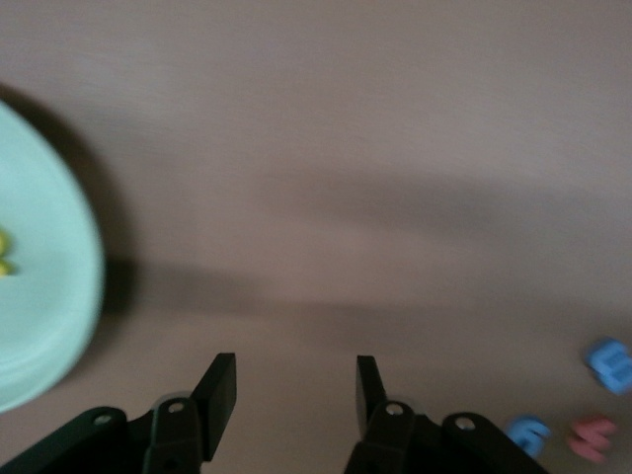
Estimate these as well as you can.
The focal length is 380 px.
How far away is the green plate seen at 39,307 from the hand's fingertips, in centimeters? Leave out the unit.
17.0

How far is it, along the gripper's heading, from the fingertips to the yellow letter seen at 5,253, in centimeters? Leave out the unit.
5.9

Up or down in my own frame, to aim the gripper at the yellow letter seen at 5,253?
up

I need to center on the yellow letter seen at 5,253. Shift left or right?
left

